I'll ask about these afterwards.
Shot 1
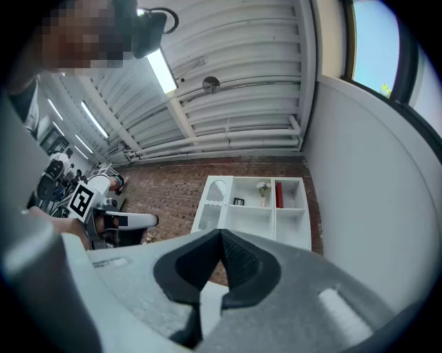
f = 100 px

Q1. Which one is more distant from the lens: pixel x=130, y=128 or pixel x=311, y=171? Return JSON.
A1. {"answer": "pixel x=130, y=128"}

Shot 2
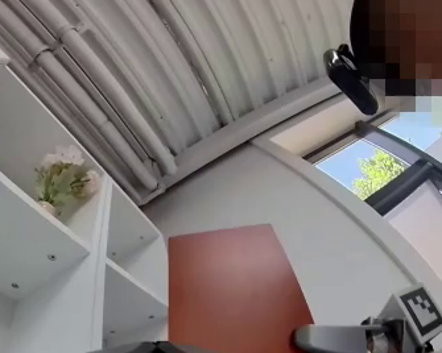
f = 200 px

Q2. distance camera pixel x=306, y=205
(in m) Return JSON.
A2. {"answer_m": 1.02}

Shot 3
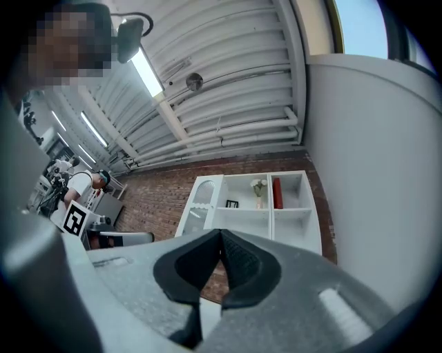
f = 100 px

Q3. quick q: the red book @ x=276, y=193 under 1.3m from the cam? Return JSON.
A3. {"answer": true}

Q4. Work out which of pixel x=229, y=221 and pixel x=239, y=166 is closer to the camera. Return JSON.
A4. {"answer": "pixel x=229, y=221"}

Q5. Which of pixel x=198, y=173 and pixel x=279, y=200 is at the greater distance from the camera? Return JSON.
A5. {"answer": "pixel x=198, y=173"}

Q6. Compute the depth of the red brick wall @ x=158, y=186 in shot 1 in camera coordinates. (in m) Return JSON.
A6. {"answer_m": 1.92}

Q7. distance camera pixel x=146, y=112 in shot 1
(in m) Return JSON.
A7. {"answer_m": 1.77}

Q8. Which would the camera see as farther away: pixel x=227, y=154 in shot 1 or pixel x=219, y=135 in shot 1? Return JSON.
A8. {"answer": "pixel x=227, y=154 in shot 1"}

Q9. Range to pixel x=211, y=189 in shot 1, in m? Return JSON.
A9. {"answer_m": 1.14}

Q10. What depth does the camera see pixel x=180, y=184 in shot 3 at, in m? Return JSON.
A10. {"answer_m": 1.69}

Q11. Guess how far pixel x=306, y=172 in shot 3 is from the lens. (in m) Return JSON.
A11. {"answer_m": 1.06}

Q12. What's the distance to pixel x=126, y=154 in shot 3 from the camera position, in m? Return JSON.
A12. {"answer_m": 2.83}

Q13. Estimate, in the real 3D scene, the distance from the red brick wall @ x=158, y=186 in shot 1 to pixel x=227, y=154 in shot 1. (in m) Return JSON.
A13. {"answer_m": 1.50}

